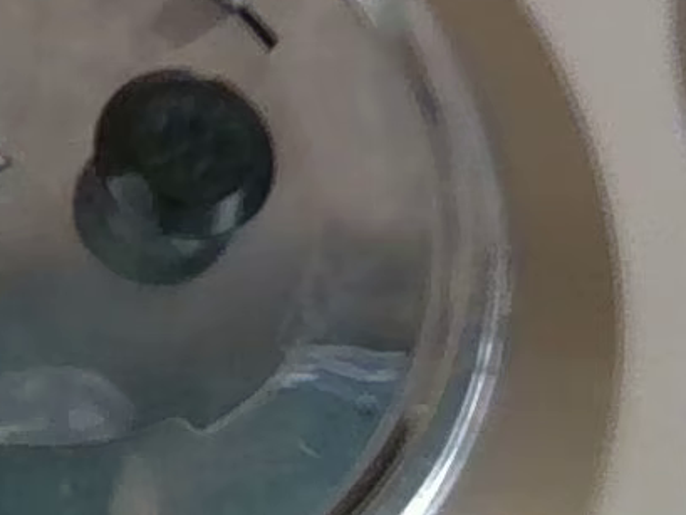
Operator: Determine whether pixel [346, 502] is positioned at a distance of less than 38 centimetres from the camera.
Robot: yep
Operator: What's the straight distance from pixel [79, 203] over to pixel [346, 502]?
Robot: 9 centimetres
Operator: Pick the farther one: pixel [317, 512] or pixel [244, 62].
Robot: pixel [244, 62]
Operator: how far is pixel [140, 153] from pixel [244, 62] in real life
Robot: 5 centimetres
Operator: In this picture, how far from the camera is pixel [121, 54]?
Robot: 28 centimetres
